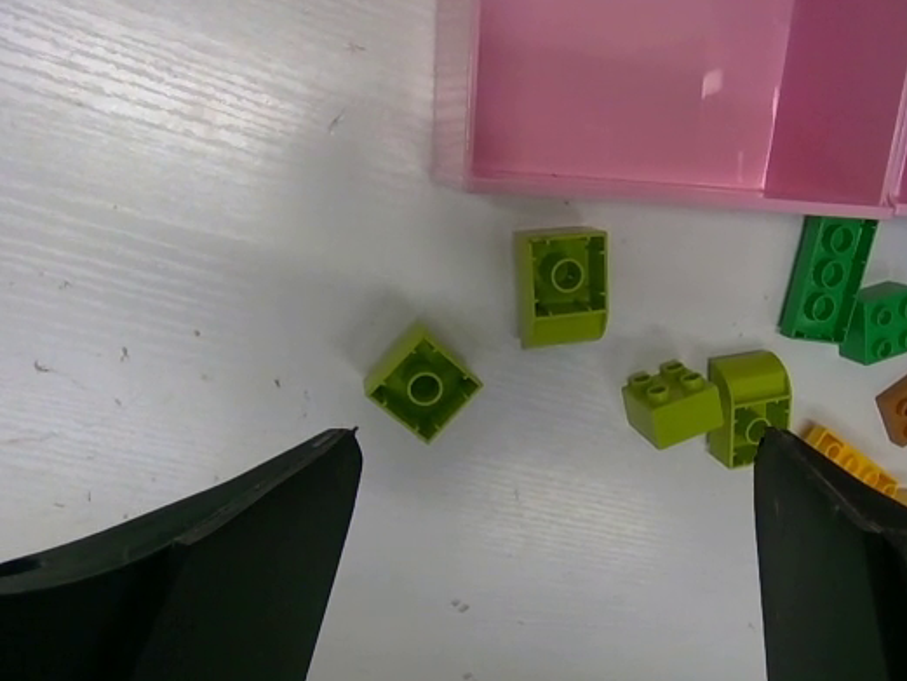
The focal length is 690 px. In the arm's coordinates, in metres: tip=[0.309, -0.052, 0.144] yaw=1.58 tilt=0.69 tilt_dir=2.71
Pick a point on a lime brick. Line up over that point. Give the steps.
Lime brick: pixel (671, 404)
Where the gripper would land: (439, 338)
Error right in the picture ≈ 0.093 m
Error up in the picture ≈ -0.032 m
Picture right, in the arm's axes = (cos(yaw), sin(yaw)) = (cos(1.58), sin(1.58)) = (-0.009, 1.000)
Picture up, in the arm's axes = (-sin(yaw), cos(yaw)) = (-1.000, -0.009)
Move = error right × picture right + error up × picture up = 0.093 × (-0.009, 1.000) + (-0.032) × (-1.000, -0.009) = (0.031, 0.093) m
Target = tip + move = (0.309, -0.052) + (0.031, 0.093) = (0.340, 0.041) m
Length of the move = √(0.031² + 0.093²) = 0.098 m
Lined up before moving (within 0.02 m)? 0.098 ≥ 0.02, so no
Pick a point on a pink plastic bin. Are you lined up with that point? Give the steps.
Pink plastic bin: pixel (733, 77)
Where the gripper would land: (439, 338)
Error right in the picture ≈ 0.126 m
Error up in the picture ≈ 0.098 m
Picture right, in the arm's axes = (cos(yaw), sin(yaw)) = (cos(1.58), sin(1.58)) = (-0.009, 1.000)
Picture up, in the arm's axes = (-sin(yaw), cos(yaw)) = (-1.000, -0.009)
Move = error right × picture right + error up × picture up = 0.126 × (-0.009, 1.000) + 0.098 × (-1.000, -0.009) = (-0.099, 0.125) m
Target = tip + move = (0.309, -0.052) + (-0.099, 0.125) = (0.210, 0.073) m
Length of the move = √((-0.099)² + 0.125²) = 0.159 m
Lined up (within 0.02 m)? 0.159 ≥ 0.02, so no
